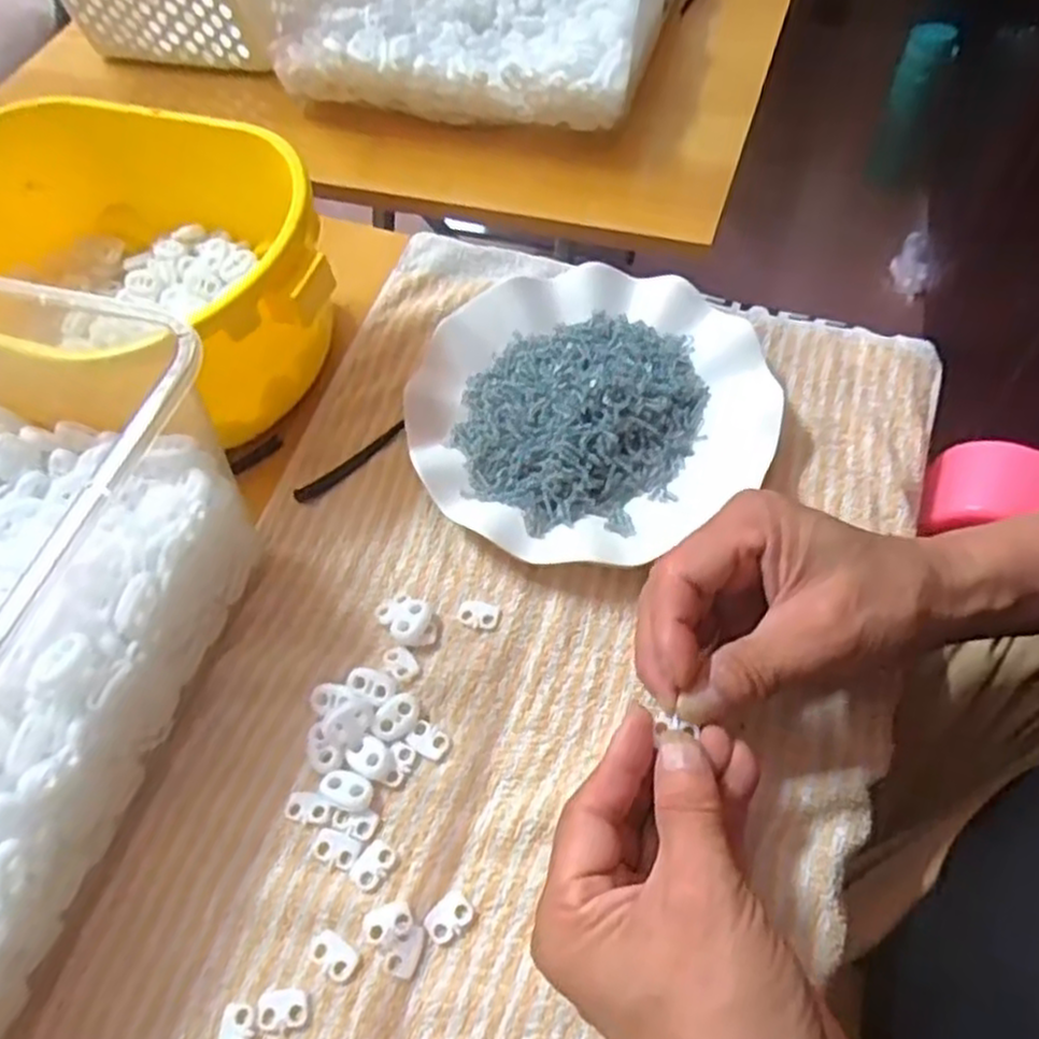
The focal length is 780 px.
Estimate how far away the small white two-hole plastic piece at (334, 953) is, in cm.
29.6
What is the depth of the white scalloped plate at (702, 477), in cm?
40.8
